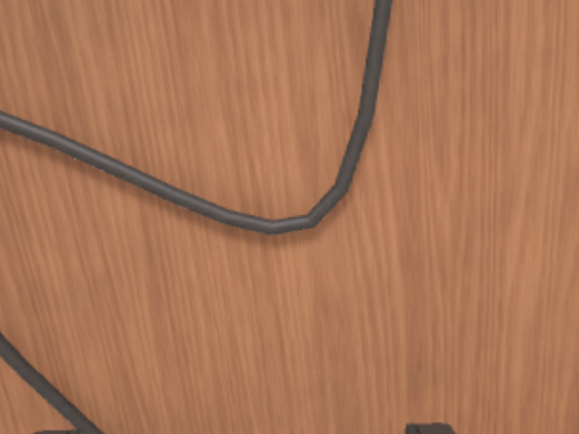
Give me the direct distance from the surface at column 191, row 415 to the surface at column 134, row 324.
Answer: 4.3 cm
For my depth test, please say which of the surface at column 191, row 415 and the surface at column 416, row 431 is the farther object.
Answer: the surface at column 191, row 415
The surface at column 292, row 10 is how far from the camera?
Answer: 15.8 cm
Is distance camera to the surface at column 219, row 158 smaller than 28 cm? Write 1 for yes and 0 for no.
Answer: 1
Say the depth of the surface at column 134, row 324.
Answer: 19.0 cm
depth of the surface at column 290, row 242
Answer: 18.1 cm
